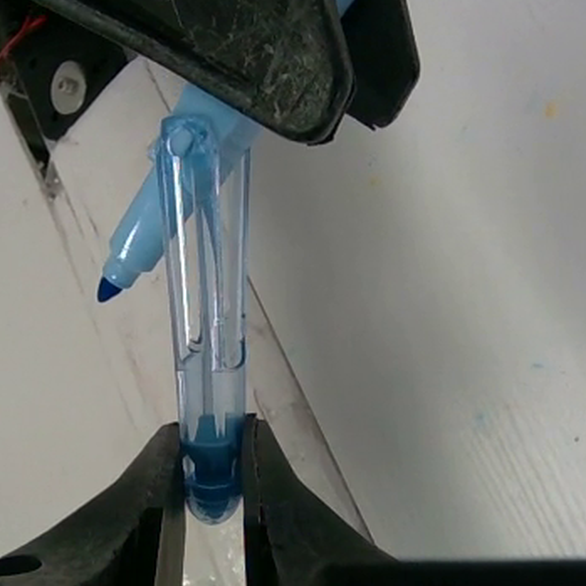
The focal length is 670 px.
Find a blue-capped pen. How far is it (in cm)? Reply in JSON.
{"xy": [205, 205], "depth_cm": 12.4}
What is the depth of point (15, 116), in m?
0.410
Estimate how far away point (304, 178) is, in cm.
28.9
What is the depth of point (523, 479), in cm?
24.4
